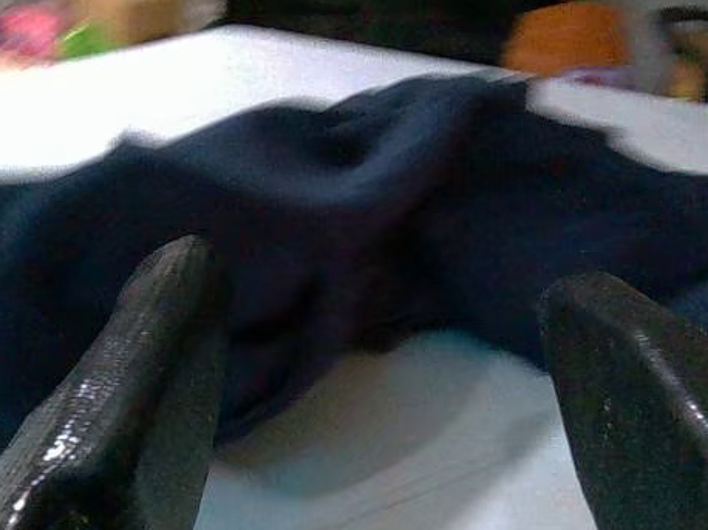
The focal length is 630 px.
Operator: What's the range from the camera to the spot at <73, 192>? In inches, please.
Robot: Approximately 4.7 inches
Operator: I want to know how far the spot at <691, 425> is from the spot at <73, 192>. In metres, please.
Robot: Approximately 0.108 metres
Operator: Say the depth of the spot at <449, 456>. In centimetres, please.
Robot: Approximately 17.0 centimetres
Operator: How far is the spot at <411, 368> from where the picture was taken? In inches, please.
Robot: Approximately 7.8 inches
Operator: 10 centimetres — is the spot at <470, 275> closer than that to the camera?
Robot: No
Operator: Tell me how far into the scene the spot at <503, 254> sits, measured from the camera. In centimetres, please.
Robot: Approximately 20.6 centimetres
